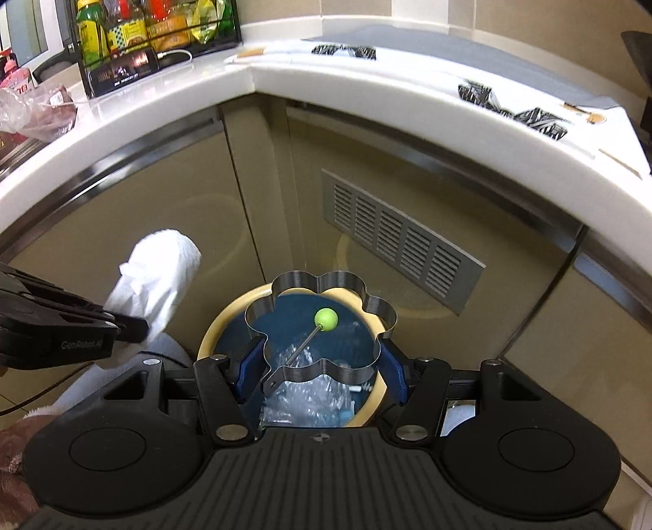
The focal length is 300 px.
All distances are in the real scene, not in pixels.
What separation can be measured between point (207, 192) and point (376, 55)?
0.285 m

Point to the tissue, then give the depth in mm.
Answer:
(159, 277), 228 mm

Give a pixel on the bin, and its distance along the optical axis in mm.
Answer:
(215, 330), 461 mm

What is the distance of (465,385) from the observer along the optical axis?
0.269ft

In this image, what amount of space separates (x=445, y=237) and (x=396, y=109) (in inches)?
5.09

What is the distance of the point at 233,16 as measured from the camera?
1.825ft

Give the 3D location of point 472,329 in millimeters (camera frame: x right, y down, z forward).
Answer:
(169, 68, 308)

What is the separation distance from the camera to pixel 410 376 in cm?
9.4

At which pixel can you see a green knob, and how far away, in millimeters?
[326, 318], 163 millimeters

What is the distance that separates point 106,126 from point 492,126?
0.360 metres

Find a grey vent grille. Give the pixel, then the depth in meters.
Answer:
(399, 241), 0.334 meters

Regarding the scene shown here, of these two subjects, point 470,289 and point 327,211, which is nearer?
point 470,289

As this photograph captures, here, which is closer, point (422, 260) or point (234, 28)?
point (422, 260)

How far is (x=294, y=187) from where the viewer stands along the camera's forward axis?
45.4 centimetres

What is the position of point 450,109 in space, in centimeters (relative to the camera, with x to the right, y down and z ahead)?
(9.0, -11.0, 17.8)

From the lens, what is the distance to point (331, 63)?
0.812 ft

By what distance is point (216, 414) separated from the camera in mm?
63

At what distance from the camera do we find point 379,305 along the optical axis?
0.544ft

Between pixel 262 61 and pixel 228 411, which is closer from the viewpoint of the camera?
pixel 228 411

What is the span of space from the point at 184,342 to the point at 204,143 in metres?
0.358

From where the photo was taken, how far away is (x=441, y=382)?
0.256ft

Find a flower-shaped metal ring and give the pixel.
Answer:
[366,304]
